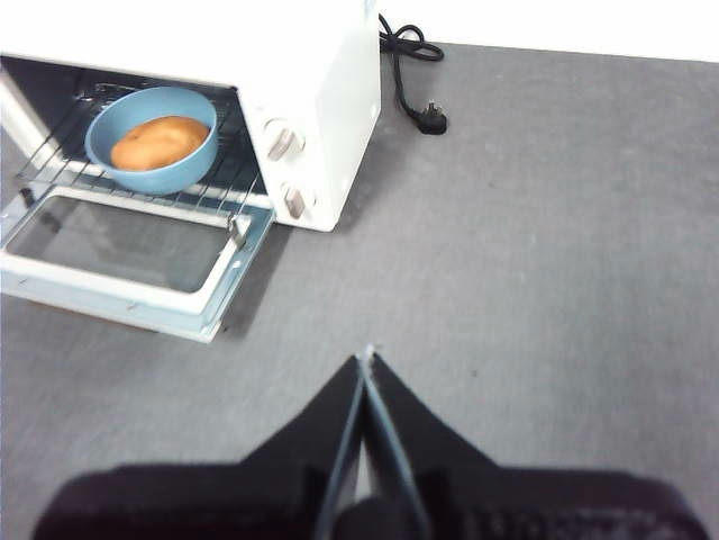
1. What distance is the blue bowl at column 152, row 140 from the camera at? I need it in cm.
46.3
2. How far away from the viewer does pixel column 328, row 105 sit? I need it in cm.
43.4
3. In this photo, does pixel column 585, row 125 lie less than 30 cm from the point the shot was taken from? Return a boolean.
False
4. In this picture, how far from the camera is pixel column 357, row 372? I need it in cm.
11.5
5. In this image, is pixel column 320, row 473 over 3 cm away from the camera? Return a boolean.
True
